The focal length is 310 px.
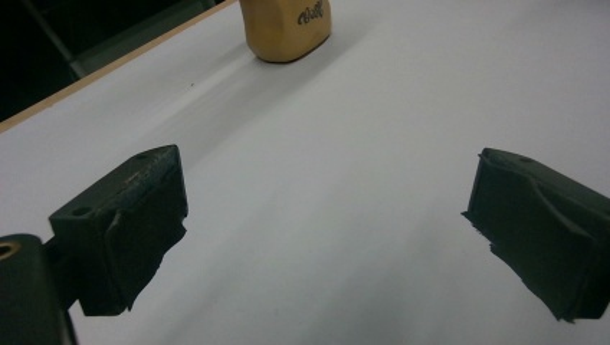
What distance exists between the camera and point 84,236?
0.203ft

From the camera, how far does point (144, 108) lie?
29.0 centimetres

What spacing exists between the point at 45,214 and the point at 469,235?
0.261 metres

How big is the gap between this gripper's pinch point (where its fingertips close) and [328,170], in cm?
7.3

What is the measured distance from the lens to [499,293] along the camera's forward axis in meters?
0.119

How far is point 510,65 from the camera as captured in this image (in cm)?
21.7

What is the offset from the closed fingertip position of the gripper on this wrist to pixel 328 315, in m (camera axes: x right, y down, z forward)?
(0.000, 0.056, 0.016)

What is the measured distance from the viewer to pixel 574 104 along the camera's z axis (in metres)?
0.179

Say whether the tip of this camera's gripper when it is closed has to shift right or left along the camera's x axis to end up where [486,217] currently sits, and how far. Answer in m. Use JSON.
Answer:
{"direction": "right", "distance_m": 0.041}

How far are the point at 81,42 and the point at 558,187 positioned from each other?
1.820 meters

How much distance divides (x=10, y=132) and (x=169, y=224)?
35.1cm

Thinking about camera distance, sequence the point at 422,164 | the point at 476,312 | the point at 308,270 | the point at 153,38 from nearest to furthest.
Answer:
1. the point at 476,312
2. the point at 308,270
3. the point at 422,164
4. the point at 153,38

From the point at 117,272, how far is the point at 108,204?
0.047 ft

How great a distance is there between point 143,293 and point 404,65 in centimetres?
23.3

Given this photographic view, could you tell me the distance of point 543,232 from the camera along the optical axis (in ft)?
0.227

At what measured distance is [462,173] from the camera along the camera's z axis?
162 mm

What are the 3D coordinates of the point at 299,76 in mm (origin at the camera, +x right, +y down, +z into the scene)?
(-4, -82, 267)

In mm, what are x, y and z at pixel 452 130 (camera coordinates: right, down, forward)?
(88, -26, 186)

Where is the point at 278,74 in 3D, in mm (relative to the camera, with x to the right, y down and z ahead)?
(-24, -88, 279)

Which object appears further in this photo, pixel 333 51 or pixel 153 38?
pixel 153 38

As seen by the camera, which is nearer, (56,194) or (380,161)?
(380,161)

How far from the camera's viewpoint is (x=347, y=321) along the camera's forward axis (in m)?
0.124

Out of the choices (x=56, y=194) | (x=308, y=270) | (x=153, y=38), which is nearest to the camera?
(x=308, y=270)

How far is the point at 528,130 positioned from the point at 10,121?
1.768ft

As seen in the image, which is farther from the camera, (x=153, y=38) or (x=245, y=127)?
(x=153, y=38)

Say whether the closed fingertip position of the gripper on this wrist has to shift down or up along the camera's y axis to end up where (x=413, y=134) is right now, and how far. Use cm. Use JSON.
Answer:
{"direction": "up", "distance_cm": 2.5}

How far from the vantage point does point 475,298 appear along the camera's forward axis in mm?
120
